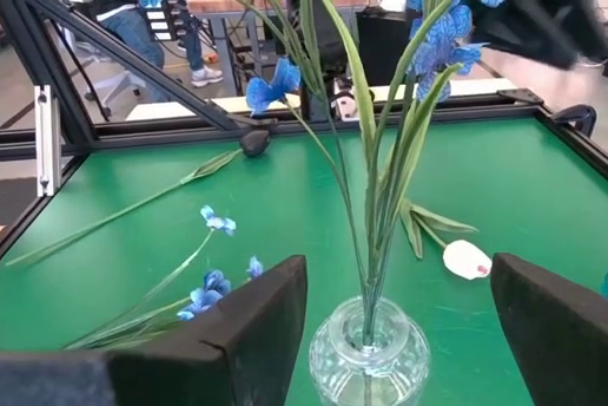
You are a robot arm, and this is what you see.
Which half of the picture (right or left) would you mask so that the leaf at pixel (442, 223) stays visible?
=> Left.
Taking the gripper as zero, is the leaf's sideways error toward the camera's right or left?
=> Right.
